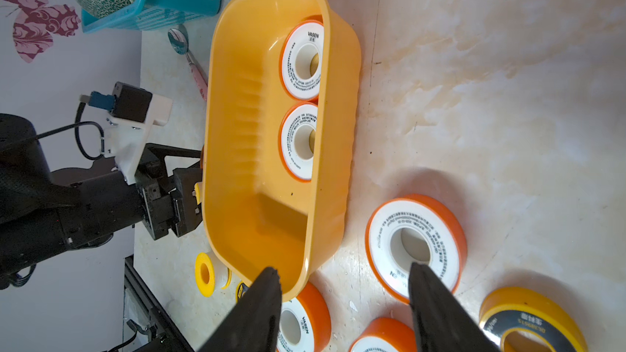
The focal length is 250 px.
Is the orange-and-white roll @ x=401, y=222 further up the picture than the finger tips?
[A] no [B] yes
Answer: B
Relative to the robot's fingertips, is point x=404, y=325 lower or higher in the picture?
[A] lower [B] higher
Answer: A
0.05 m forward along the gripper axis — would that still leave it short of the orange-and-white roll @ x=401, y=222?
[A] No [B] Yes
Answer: B
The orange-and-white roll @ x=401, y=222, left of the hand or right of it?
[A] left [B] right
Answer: B
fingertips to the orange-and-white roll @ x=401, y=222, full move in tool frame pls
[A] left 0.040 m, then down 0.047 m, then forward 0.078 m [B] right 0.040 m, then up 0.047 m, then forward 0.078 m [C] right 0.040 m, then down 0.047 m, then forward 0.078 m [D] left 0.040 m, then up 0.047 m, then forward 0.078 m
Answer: C
